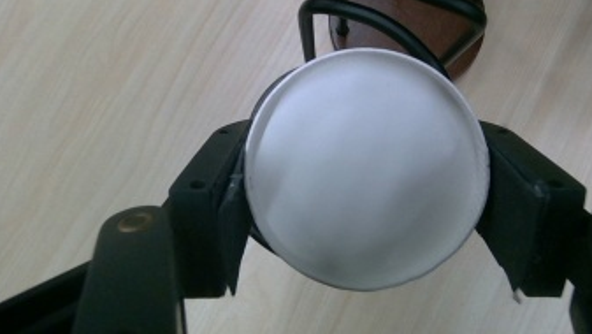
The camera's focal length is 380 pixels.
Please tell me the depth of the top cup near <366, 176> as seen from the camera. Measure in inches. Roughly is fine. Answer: 3 in.
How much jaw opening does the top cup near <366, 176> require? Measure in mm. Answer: 54 mm.
